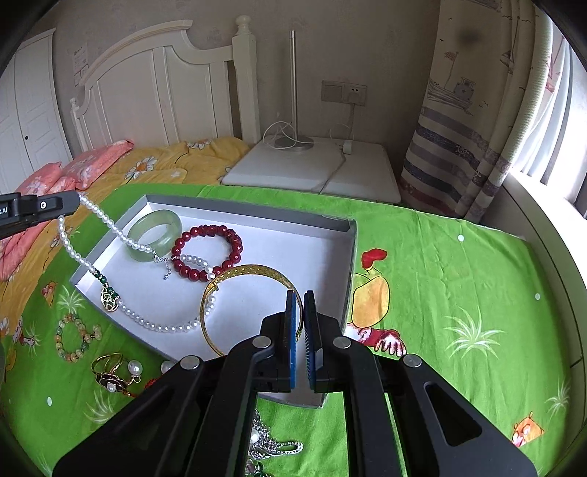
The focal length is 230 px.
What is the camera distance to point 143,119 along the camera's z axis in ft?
2.930

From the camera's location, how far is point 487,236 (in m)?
0.241

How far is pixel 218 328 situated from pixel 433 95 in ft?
2.343

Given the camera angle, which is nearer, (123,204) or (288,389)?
(288,389)

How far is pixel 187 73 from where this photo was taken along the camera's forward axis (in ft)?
2.336

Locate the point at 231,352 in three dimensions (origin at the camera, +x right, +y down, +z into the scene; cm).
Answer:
(-2.2, 3.8, 7.1)

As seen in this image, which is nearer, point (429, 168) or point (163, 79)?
point (429, 168)

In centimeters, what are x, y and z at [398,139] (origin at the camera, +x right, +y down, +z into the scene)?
(43.4, -43.4, 80.6)

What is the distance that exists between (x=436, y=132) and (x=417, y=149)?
8.8 centimetres

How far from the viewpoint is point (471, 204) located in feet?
1.261

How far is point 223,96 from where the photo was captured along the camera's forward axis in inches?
30.95

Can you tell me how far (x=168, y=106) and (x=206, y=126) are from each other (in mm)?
248

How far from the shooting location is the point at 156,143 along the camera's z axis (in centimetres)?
99.2

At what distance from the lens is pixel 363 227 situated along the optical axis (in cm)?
25.6

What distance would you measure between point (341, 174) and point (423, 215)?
1.355ft

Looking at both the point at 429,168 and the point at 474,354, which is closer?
the point at 474,354

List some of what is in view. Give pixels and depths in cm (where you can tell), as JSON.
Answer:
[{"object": "gold bangle", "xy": [235, 279]}, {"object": "tray", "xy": [319, 235], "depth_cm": 23.8}, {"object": "jade bangle", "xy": [156, 235]}, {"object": "pearl necklace", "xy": [161, 327]}, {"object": "curtain", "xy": [477, 110]}, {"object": "pale bead bracelet", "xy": [75, 338]}]

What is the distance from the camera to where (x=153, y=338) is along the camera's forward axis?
16.0 cm
